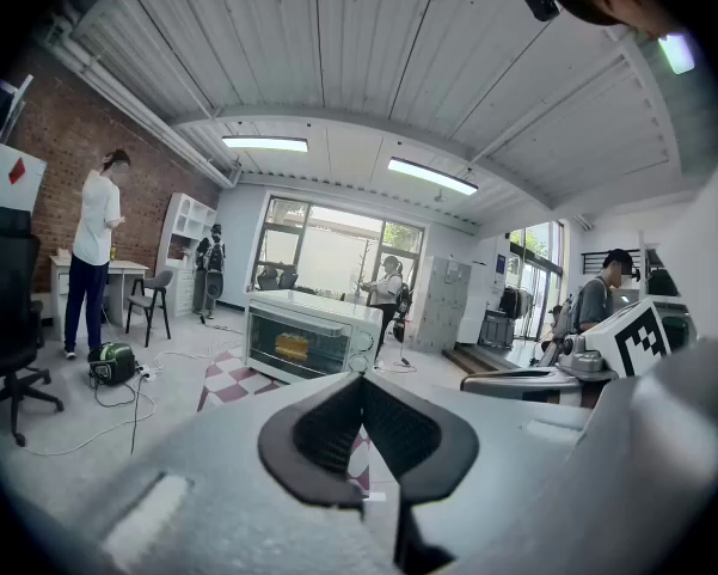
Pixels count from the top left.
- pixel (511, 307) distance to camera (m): 3.44
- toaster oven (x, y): (298, 338)
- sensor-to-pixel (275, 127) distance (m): 1.76
